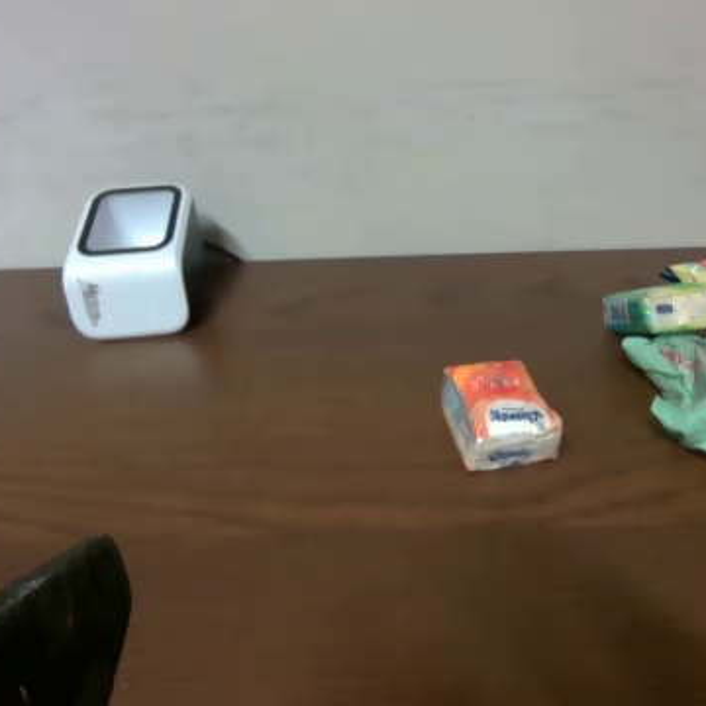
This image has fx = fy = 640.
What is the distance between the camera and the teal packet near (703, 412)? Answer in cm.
36.4 centimeters
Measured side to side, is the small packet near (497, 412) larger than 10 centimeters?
No
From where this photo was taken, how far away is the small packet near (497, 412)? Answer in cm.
35.6 centimeters
